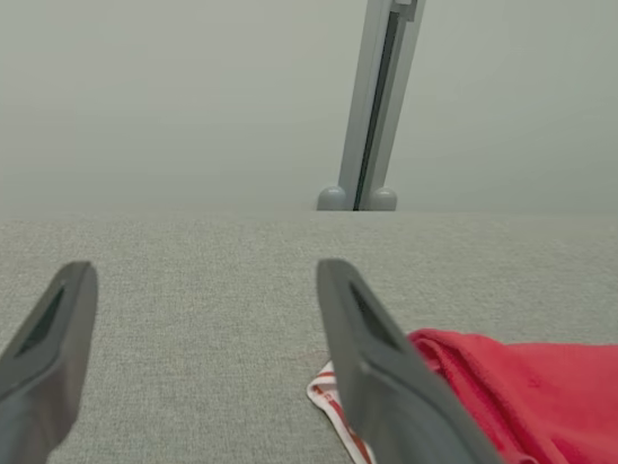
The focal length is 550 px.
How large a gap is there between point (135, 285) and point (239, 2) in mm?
458

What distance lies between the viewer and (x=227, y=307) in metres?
0.331

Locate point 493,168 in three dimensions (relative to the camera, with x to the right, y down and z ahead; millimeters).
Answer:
(265, -93, 857)

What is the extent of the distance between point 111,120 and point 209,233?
37.7 centimetres

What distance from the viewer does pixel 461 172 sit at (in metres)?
0.851

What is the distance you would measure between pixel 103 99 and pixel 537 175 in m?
0.634

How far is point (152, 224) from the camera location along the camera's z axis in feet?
1.410

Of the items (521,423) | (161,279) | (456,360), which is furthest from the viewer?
(161,279)

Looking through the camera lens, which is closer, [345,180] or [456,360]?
[456,360]

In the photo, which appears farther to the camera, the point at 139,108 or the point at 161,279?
the point at 139,108

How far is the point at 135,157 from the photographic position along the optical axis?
74.8 centimetres

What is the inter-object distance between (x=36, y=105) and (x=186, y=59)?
210 mm

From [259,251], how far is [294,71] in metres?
0.398

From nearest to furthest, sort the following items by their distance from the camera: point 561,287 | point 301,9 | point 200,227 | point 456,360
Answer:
point 456,360, point 561,287, point 200,227, point 301,9

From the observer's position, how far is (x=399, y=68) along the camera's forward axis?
0.756 meters

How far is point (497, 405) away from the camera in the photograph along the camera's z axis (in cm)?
21.7

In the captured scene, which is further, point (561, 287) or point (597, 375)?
point (561, 287)

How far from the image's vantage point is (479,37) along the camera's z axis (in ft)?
2.465

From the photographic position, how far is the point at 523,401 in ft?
0.703

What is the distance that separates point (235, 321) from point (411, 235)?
0.612 feet

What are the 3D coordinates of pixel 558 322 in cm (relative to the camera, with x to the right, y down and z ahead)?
(14.8, 5.4, 35.6)

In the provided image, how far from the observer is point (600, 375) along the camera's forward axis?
252 millimetres

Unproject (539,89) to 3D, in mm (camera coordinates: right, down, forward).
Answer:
(308, -194, 803)
